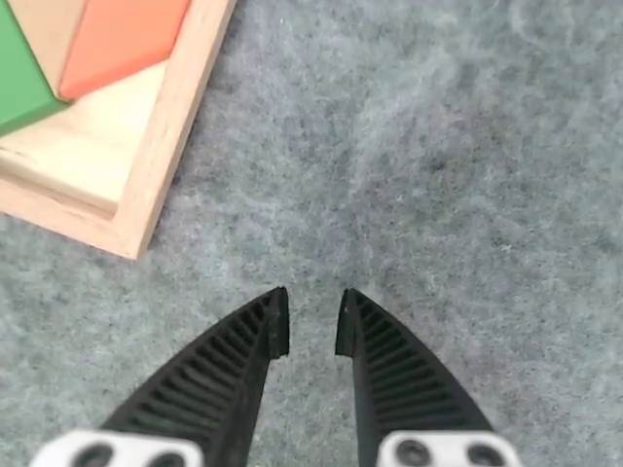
Estimate the distance from the camera to the surface at column 490, row 383.
Its depth is about 6.0 inches.
Depth estimate for the surface at column 374, row 323, please.
Looks like 4.5 inches.
What's the camera's distance to the surface at column 348, row 97?
Maybe 5.5 inches.
Which object lies further away from the lens, the surface at column 45, row 71 or the surface at column 489, row 221?
It would be the surface at column 489, row 221.
Please tell me the depth of the surface at column 205, row 99 as seen from the camera.
About 5.4 inches.
